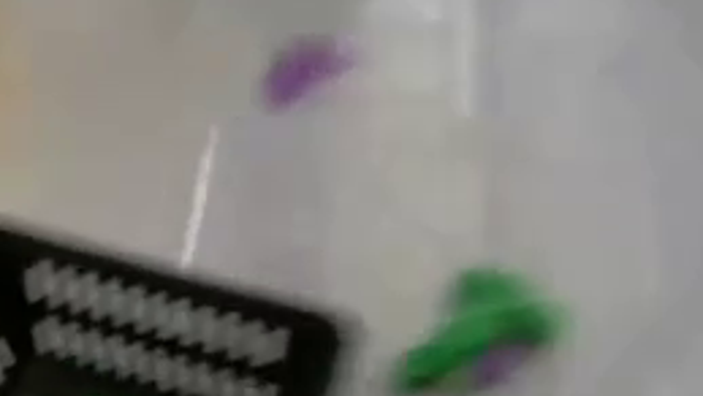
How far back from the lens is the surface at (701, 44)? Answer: Looking through the camera, the surface at (701, 44) is about 15.3 inches away.
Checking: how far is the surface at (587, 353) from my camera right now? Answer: The surface at (587, 353) lies at roughly 11.4 inches from the camera.
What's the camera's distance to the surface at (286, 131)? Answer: The surface at (286, 131) appears at a camera distance of 13.4 inches.
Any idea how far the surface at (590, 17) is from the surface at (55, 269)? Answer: The Euclidean distance from the surface at (590, 17) to the surface at (55, 269) measures 10.0 inches.
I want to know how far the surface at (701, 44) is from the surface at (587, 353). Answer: distance from the surface at (701, 44) to the surface at (587, 353) is roughly 6.2 inches
